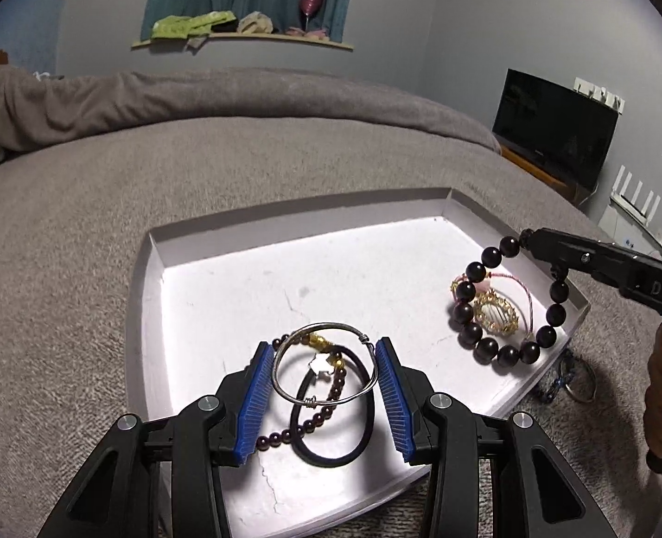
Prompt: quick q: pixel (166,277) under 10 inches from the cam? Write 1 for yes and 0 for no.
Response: 1

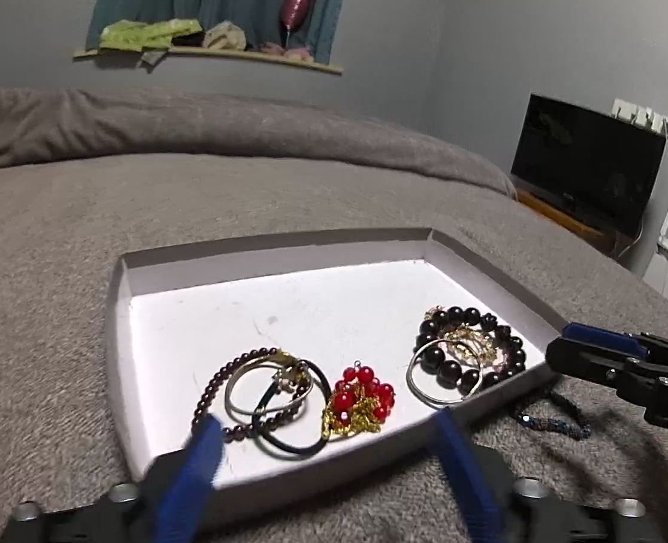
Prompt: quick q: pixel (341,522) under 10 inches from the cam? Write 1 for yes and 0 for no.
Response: 1

